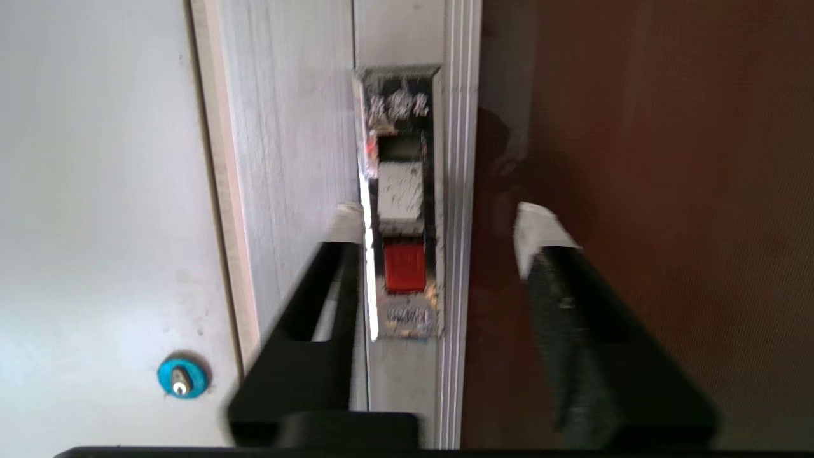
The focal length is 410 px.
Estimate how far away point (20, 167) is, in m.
0.354
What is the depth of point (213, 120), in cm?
33.2
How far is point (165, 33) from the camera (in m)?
0.314
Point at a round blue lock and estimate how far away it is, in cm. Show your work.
Pixel: (182, 374)
Endpoints: (158, 377), (208, 377)
Size in pixels = 208 - 158 = 50 px
Physical size ~ 5.2 cm
Distance from the camera = focal length * physical size / size in pixels = 410 * 5.2 / 50 = 42.6 cm
